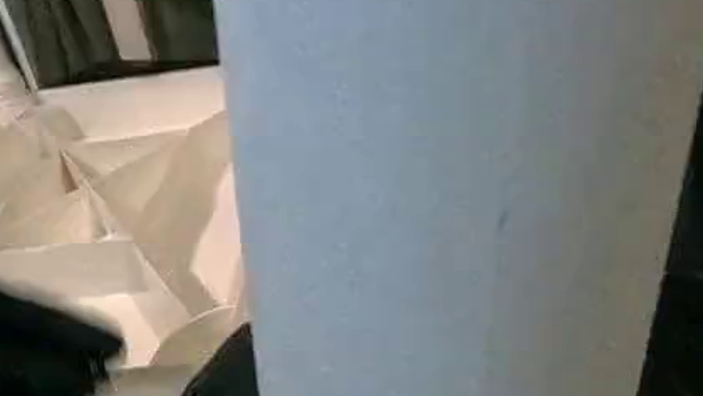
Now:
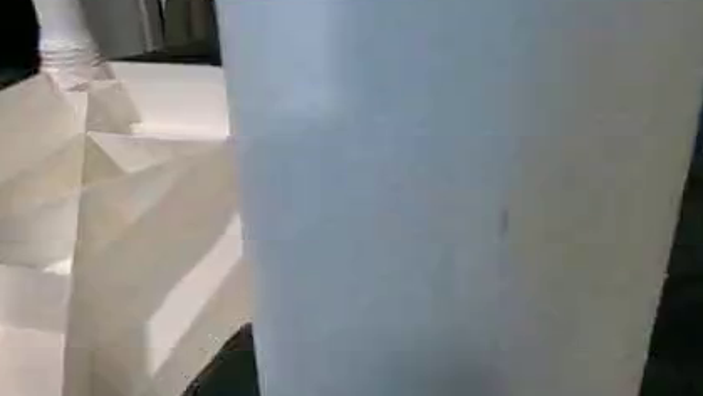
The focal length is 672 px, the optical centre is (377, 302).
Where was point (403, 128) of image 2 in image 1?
out of view
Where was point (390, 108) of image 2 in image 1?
out of view
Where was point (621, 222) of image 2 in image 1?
out of view
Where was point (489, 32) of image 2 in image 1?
out of view
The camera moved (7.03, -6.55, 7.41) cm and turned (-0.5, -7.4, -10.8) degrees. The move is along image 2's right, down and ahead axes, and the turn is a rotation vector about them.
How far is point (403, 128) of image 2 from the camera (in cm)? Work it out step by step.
Same point in image 1: out of view, so can't triangulate
Depth by eye ≈ 4.9 cm
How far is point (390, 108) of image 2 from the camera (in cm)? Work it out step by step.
Same point in image 1: out of view, so can't triangulate
Depth by eye ≈ 4.8 cm
